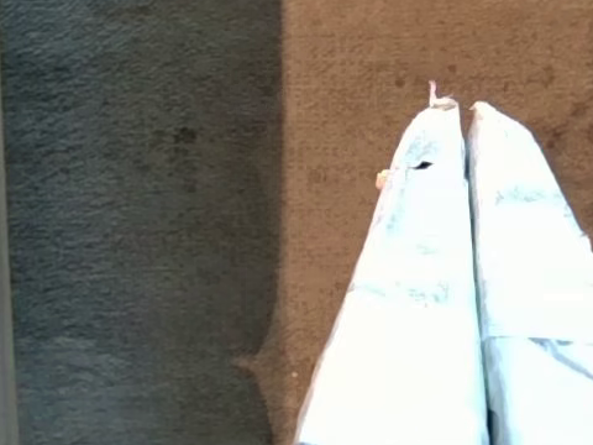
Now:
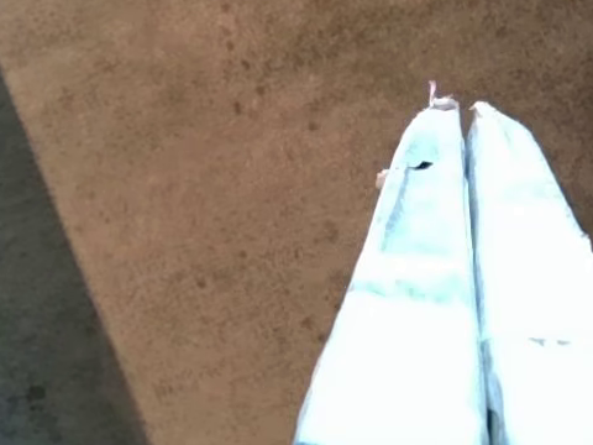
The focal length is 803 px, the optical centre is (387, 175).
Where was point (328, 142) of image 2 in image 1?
out of view
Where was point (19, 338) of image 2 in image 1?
[192, 73]
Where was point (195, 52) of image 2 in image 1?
out of view
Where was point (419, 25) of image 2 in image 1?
out of view
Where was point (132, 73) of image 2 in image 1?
out of view
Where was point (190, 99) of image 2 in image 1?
out of view
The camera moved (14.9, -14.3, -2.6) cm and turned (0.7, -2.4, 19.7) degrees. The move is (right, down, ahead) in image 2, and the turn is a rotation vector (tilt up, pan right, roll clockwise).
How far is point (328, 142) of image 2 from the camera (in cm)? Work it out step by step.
In image 1: out of view, so can't triangulate
Depth ≈ 57.8 cm
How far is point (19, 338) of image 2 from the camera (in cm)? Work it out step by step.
In image 1: (192, 73)
Lens distortion: small
Corrected for the turn = (192, 73) rotated by (-0.7, 2.4, -19.7) degrees = (206, 149)
Parallax in y = 149 − 338 = -189 px
Pixels from centre = 149 − 175 = -26 px
Depth = (focal length × move down − pixels from centre × move ahead) ÷ parallax = (803 × (-14.3) − (-26) × (-2.6)) ÷ (-189) = (-11482.9 − 67.6) ÷ (-189) = -11550.5 ÷ (-189) = 61.1 cm
